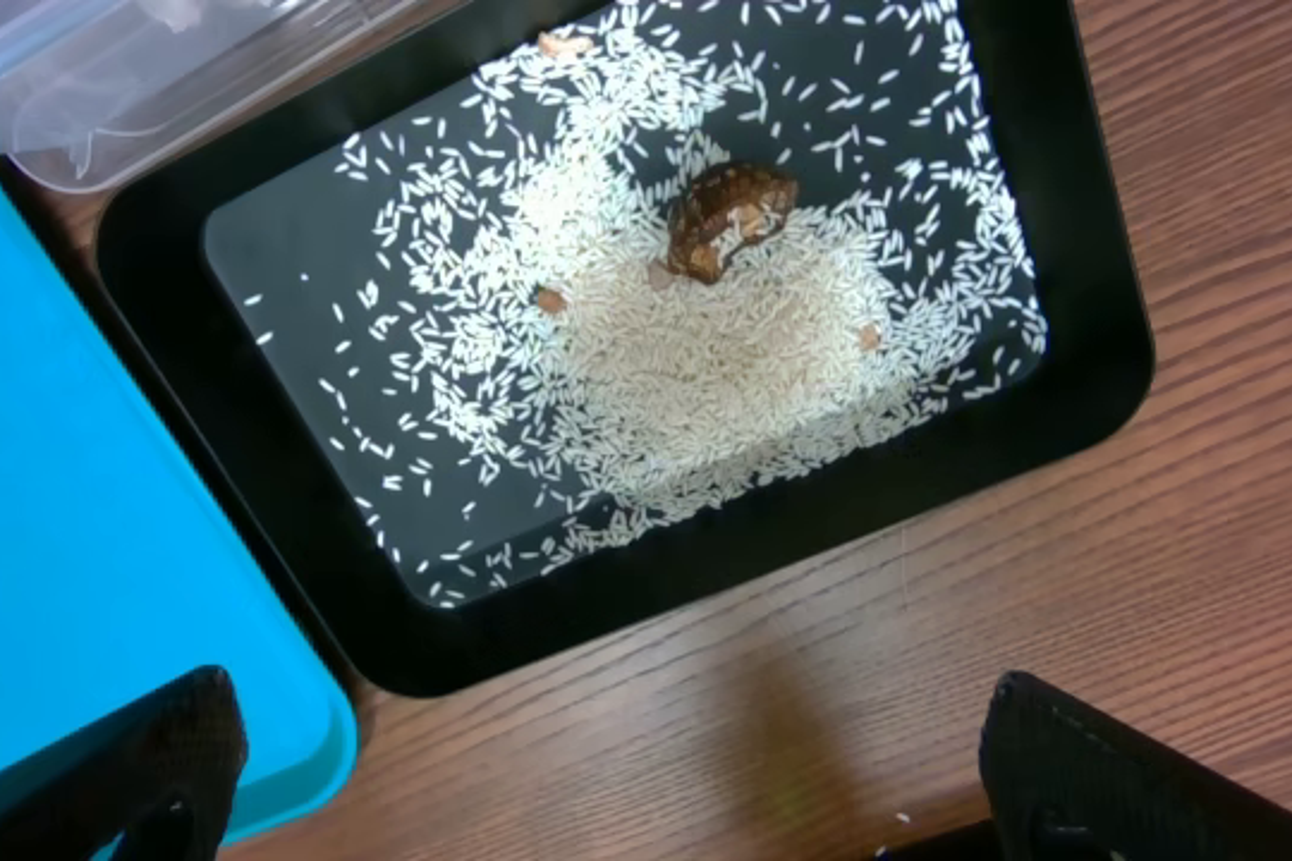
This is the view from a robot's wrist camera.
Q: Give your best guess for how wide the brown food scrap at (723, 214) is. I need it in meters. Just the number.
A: 0.025
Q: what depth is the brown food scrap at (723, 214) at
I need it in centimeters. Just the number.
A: 23.1
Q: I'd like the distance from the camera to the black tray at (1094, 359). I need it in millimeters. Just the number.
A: 251
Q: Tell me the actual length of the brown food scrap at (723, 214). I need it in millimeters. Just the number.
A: 42
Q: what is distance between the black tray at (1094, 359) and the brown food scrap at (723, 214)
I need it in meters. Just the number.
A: 0.132
